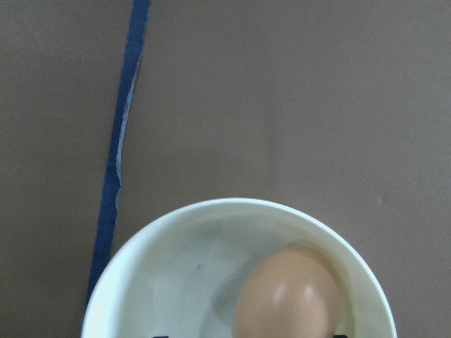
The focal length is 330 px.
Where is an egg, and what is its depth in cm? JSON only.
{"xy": [286, 291], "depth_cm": 14.2}
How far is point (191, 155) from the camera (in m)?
0.178
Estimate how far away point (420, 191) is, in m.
0.173
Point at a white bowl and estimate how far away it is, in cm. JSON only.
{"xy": [140, 253], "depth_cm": 15.3}
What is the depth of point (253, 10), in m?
0.180
